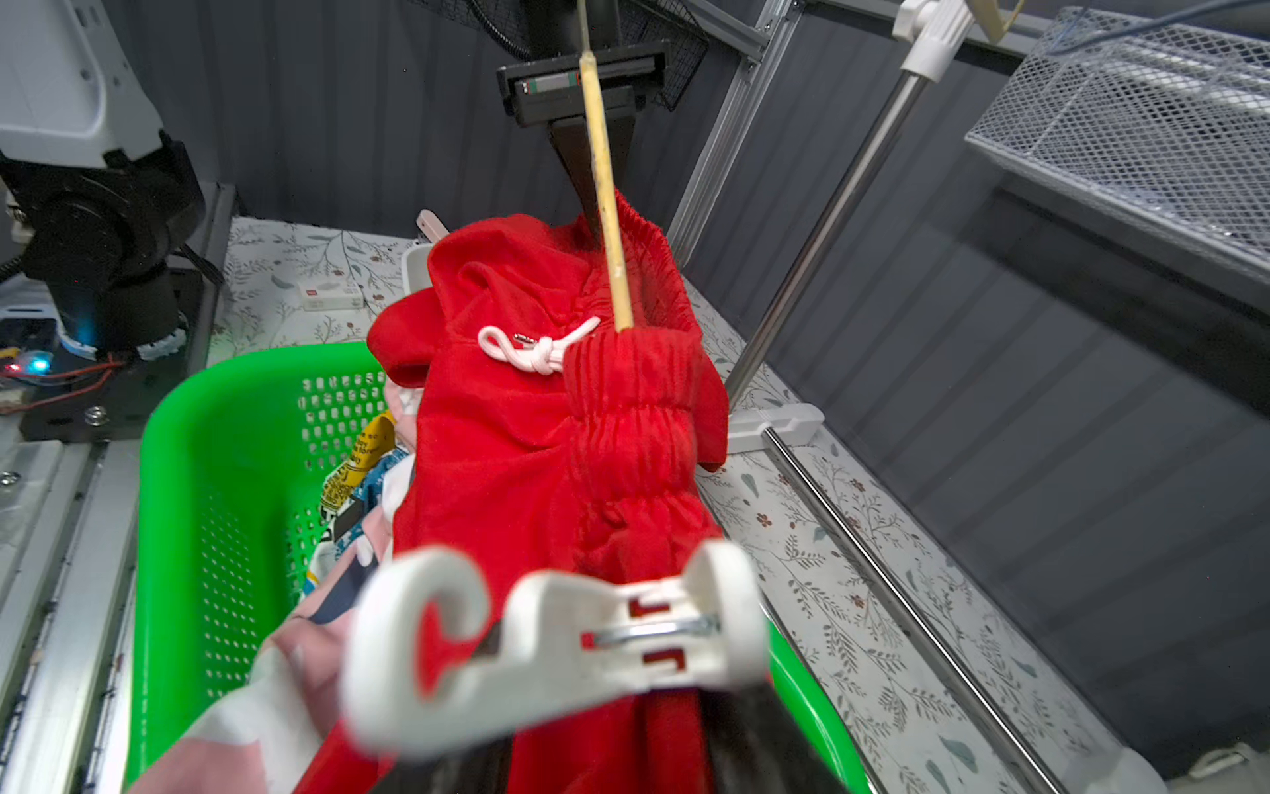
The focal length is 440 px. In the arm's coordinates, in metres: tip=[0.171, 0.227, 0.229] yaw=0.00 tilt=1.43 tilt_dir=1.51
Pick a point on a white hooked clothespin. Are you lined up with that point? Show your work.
White hooked clothespin: at (549, 640)
Where the gripper would land if it went straight down: (618, 643)
Gap right in the picture ≈ -0.020 m
Gap up in the picture ≈ -0.015 m
Picture right, in the arm's axes = (cos(yaw), sin(yaw)) = (cos(0.00), sin(0.00)) = (1.000, 0.000)
Picture up, in the arm's axes = (-sin(yaw), cos(yaw)) = (0.000, 1.000)
Move = gap right · picture right + gap up · picture up = -0.020 · (1.000, 0.000) + (-0.015) · (0.000, 1.000) = (-0.020, -0.015) m
New position = tip + move = (0.171, 0.227) + (-0.020, -0.015) = (0.151, 0.212) m
Length of the move = √((-0.020)² + (-0.015)²) = 0.025 m
Lined up (within 0.02 m)? 0.025 ≥ 0.02, so no
